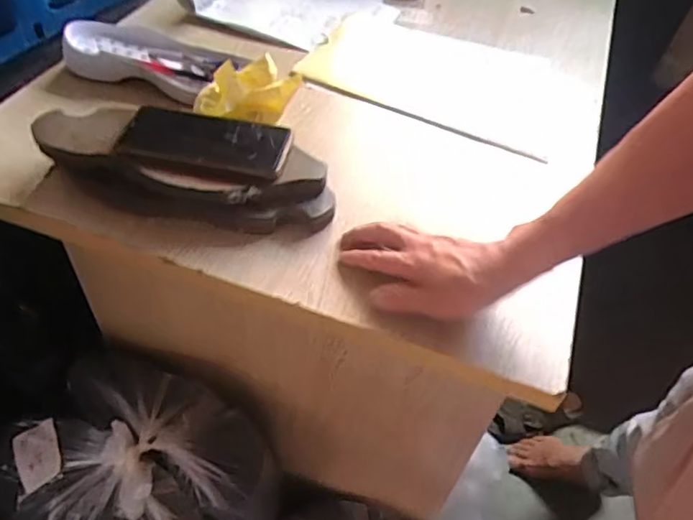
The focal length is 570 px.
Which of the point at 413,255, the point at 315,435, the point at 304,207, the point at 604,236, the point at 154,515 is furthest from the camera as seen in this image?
the point at 315,435

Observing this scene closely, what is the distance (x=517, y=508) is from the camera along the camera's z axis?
3.724ft

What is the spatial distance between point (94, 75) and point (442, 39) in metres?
0.48

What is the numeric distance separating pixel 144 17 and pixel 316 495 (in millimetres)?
745

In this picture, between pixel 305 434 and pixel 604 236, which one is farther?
pixel 305 434

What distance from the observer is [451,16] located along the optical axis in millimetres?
864

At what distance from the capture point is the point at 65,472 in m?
0.65

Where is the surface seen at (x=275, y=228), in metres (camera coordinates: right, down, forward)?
(-0.070, -0.032, 0.566)

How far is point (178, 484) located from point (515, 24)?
799mm

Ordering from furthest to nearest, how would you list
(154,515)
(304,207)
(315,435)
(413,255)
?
(315,435), (154,515), (304,207), (413,255)

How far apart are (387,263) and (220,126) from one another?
0.757ft

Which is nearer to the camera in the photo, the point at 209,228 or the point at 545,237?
the point at 545,237

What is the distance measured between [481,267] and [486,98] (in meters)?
0.47

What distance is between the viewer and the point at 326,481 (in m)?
0.85

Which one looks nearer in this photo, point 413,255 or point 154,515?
point 413,255

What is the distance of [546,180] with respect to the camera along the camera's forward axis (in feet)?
3.30

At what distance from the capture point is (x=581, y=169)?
1.00 m

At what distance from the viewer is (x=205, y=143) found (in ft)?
1.86

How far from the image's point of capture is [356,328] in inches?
20.19

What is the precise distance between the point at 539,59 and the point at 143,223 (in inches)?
24.22

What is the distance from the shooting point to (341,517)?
2.805ft

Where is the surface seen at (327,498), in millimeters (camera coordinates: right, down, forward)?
(-29, 362, 869)

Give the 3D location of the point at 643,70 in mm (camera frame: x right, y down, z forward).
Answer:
(753, -481, 1457)
